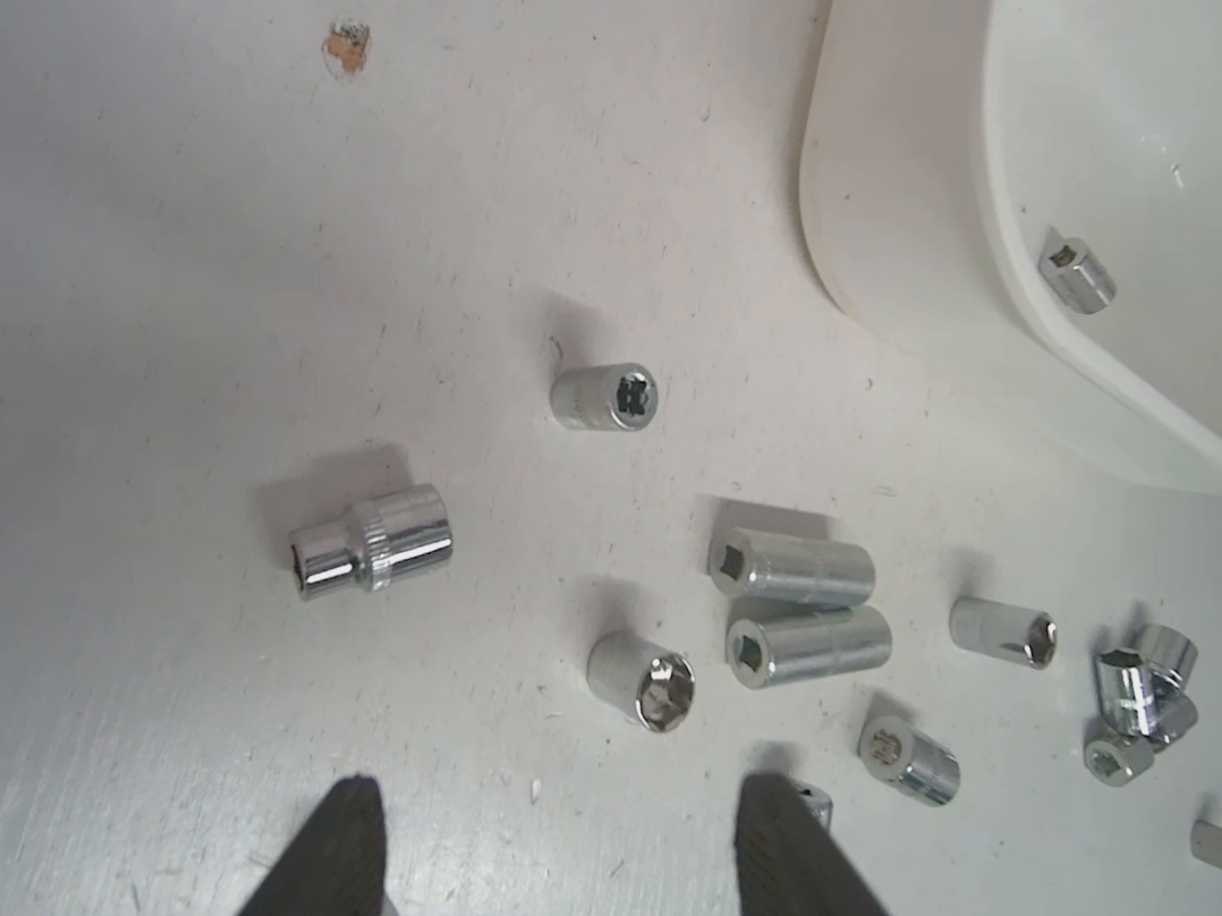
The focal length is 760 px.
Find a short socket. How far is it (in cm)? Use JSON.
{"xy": [599, 397], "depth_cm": 16.8}
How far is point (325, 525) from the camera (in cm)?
15.2
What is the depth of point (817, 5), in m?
0.232
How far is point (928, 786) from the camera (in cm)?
22.3
